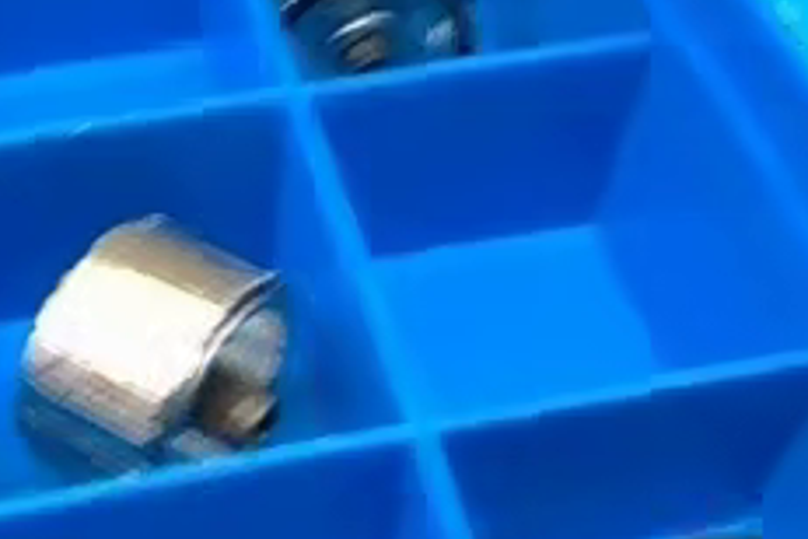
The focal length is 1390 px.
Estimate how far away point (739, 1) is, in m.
0.162
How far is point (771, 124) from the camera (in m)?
0.160
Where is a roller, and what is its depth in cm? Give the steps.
Pixel: (152, 337)
Endpoints: (26, 344), (285, 344)
Apparent span = 285 - 26 = 259 px
Actual span ~ 3.3 cm
Depth = focal length * actual span / apparent span = 1390 * 3.3 / 259 = 17.7 cm
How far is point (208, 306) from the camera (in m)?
0.169
